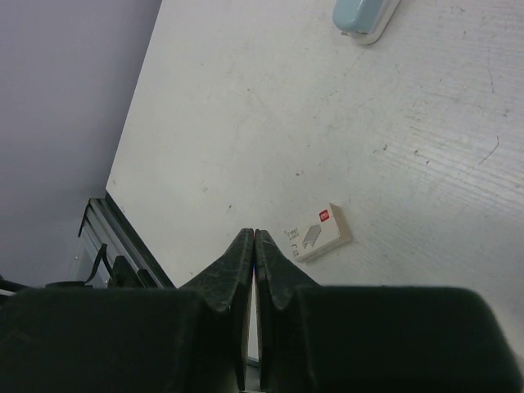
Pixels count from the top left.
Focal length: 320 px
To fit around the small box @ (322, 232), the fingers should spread 3.1cm.
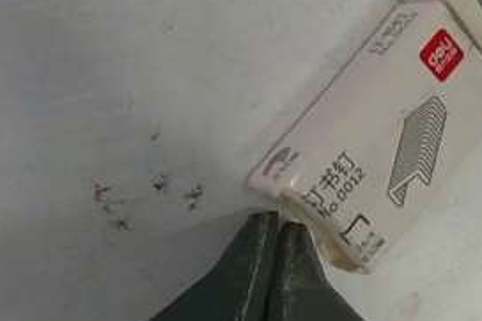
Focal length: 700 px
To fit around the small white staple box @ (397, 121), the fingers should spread 3.2cm.
